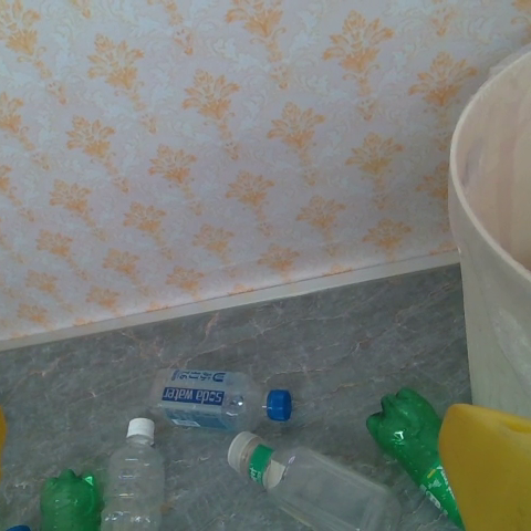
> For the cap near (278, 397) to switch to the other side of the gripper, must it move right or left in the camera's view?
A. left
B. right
A
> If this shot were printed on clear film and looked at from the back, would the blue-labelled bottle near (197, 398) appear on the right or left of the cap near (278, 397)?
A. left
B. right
B
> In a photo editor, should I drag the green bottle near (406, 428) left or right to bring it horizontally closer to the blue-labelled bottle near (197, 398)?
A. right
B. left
B
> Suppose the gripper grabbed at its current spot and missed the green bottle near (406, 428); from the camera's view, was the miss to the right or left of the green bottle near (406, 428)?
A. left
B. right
A
